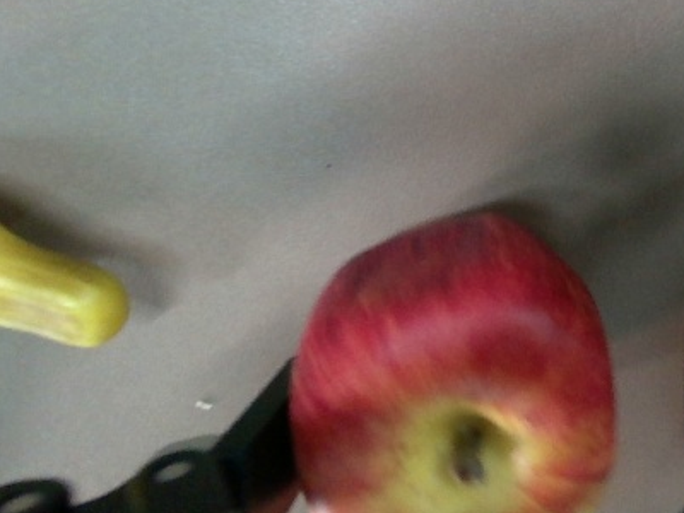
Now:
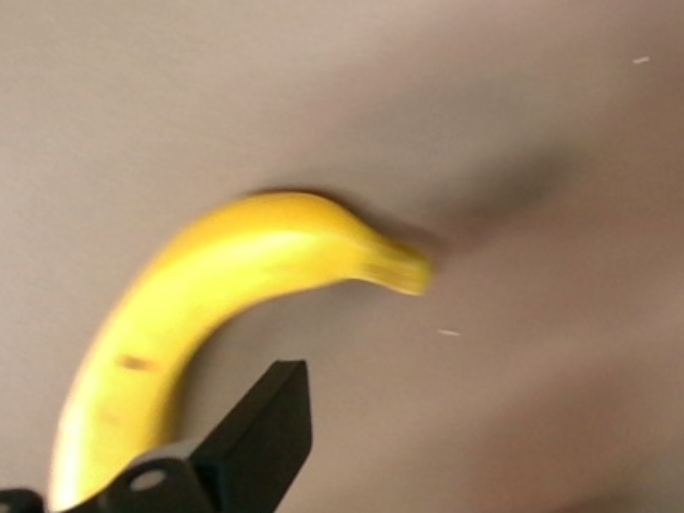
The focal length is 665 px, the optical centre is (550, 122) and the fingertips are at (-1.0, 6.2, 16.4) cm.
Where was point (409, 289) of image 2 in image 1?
[77, 337]
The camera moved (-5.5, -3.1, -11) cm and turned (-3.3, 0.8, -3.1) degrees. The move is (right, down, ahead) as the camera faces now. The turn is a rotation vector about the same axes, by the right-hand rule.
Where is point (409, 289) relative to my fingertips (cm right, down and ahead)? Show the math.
In image 1: (77, 337)
Lens distortion: small
Without the rotation = (77, 337) rotated by (3.3, -0.8, 3.1) degrees = (61, 272)
Parallax in x = 61 − 409 = -348 px
Pixels from centre = 61 − 550 = -489 px
Depth = (focal length × move right − pixels from centre × move ahead) ÷ parallax = (665 × (-5.5) − (-489) × (-11)) ÷ (-348) = (-3657.5 − 5379) ÷ (-348) = -9036.5 ÷ (-348) = 26.0 cm
Right of the camera = (x − centre x) × depth ÷ focal length = (409 − 550) × 26.0 ÷ 665 = -5.5 cm
Down from the camera = (y − centre y) × depth ÷ focal length = (289 − 122) × 26.0 ÷ 665 = 6.5 cm
From the fingertips = (right, down, depth) − fingertips = (-5.5, 6.5, 26.0) − (-1.0, 6.2, 16.4) = (-4.5, 0.3, 9.6) cm
Between the fingers? no
